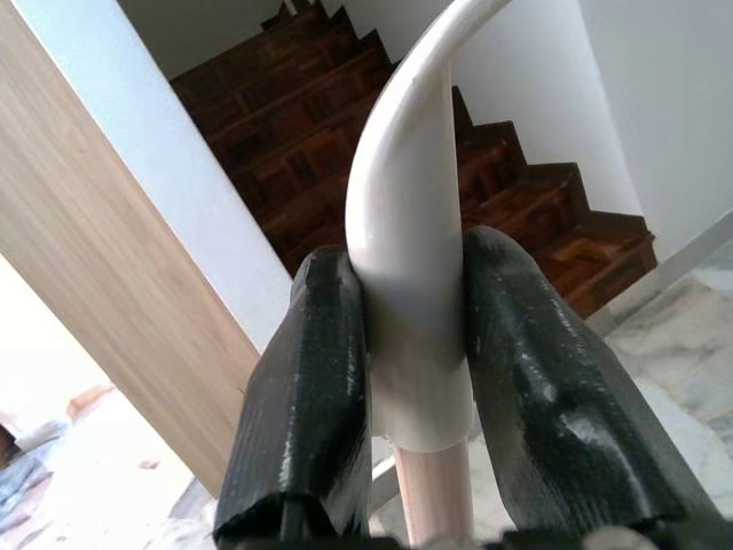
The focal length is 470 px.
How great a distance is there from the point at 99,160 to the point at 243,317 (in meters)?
0.631

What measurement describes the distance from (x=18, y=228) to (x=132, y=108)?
1.941 feet

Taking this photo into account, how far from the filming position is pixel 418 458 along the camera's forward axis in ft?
0.333

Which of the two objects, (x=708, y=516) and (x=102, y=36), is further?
(x=102, y=36)

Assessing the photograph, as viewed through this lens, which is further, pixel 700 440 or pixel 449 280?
pixel 700 440

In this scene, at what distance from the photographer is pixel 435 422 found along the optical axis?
9.5cm

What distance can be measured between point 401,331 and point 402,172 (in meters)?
0.029

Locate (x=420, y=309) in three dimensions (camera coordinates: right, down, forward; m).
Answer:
(0.009, 0.008, 0.081)

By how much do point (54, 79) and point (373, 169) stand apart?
1.380 m

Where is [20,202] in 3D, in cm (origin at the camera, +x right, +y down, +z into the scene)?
(-86.7, -15.7, 115.6)

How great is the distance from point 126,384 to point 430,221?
4.764ft

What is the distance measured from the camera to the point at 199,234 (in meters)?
0.879

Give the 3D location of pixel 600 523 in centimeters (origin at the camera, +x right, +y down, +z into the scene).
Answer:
(4.3, 4.7, 8.5)

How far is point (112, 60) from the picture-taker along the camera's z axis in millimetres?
821

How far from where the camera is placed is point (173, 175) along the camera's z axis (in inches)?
34.01

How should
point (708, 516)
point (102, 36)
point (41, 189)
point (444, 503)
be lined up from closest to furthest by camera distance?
point (708, 516), point (444, 503), point (102, 36), point (41, 189)

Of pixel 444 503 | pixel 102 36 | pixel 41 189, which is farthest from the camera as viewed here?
pixel 41 189

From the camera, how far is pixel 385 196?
2.87 inches

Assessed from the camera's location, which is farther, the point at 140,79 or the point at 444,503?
the point at 140,79

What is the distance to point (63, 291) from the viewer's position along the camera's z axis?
3.999 feet

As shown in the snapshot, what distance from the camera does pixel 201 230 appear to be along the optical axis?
0.878m

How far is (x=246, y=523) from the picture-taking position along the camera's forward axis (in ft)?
0.286

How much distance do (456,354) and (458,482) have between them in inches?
1.50
